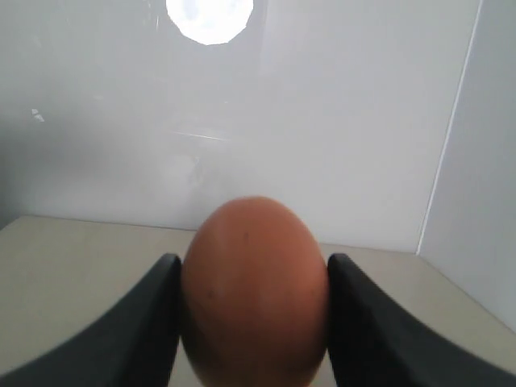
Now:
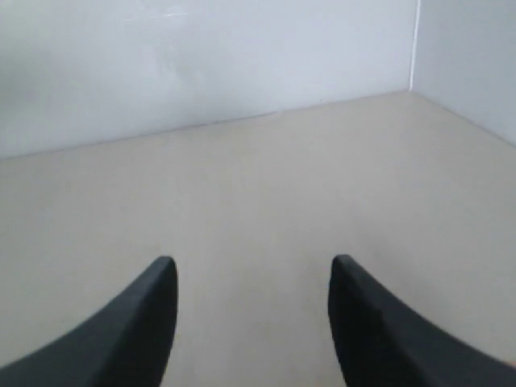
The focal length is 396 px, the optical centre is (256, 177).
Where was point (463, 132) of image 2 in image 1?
[459, 300]
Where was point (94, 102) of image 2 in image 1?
[155, 193]
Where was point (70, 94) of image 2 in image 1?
[139, 182]
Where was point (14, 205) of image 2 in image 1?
[66, 259]
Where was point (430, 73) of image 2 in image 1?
[435, 243]
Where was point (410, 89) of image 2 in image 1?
[417, 253]
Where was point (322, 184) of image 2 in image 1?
hidden
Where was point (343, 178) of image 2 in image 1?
hidden
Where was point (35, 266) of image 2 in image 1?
[79, 314]
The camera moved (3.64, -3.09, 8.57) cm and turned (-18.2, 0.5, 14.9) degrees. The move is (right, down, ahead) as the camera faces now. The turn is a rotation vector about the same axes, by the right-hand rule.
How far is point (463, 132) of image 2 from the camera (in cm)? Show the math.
In image 1: (459, 300)
Lens distortion: small
With the camera's turn undone = (459, 300) rotated by (18.2, -0.5, -14.9) degrees = (458, 118)
Disparity in y = 118 - 132 = -14 px
Pixels from centre = 118 - 177 = -59 px
Depth = (focal length * move down - pixels from centre * move ahead) / disparity = (396 * (-3.09) - (-59) * 8.57) / (-14) = (-1223.64 - (-505.63)) / (-14) = -718.01 / (-14) = 51.3 cm
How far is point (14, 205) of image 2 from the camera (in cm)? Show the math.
In image 1: (66, 259)
Lens distortion: small
With the camera's turn undone = (66, 259) rotated by (18.2, -0.5, -14.9) degrees = (79, 179)
Disparity in x = 79 - 14 = 65 px
Pixels from centre = 79 - 256 = -177 px
Depth = (focal length * move right - pixels from centre * move ahead) / disparity = (396 * 3.64 - (-177) * 8.57) / 65 = (1441.44 - (-1516.89)) / 65 = 2958.33 / 65 = 45.5 cm
